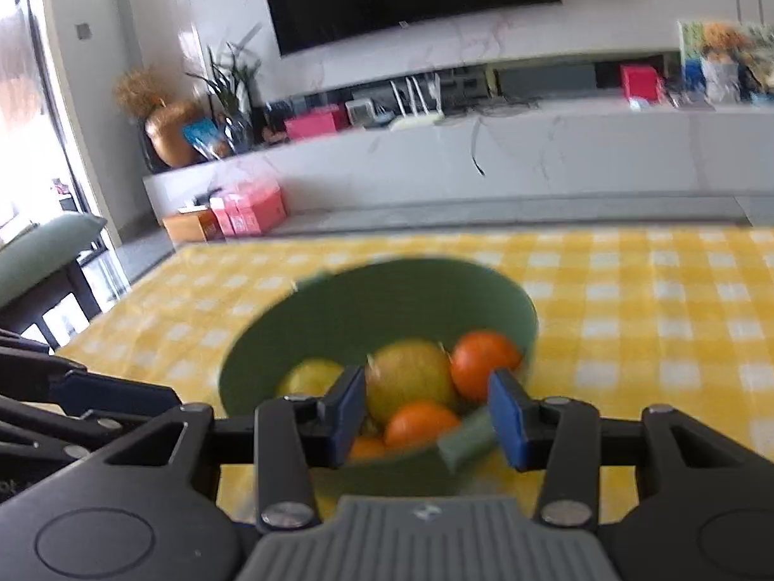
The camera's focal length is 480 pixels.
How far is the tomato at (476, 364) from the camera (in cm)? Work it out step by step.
True span ≈ 4.1 cm
Endpoints: (455, 388), (504, 336)
Span in the image = sqrt((504 - 455)^2 + (388 - 336)^2) = 71 px
Depth = focal length * true span / span in the image = 480 * 4.1 / 71 = 27.7 cm
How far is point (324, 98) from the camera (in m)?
2.05
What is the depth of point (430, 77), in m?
1.83
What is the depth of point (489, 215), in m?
1.64
